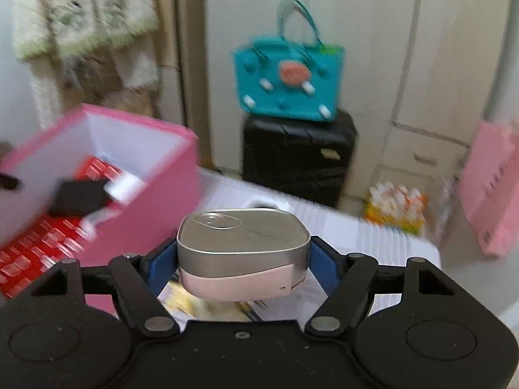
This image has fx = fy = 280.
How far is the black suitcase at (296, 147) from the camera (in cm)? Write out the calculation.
Real span: about 35.2 cm
Endpoints: (242, 131), (350, 163)
Apparent span = sqrt((350 - 242)^2 + (163 - 131)^2) = 113 px
Depth = focal length * real span / apparent span = 280 * 35.2 / 113 = 87.2 cm
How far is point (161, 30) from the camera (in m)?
1.09
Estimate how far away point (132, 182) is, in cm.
35.2
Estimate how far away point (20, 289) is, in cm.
23.3
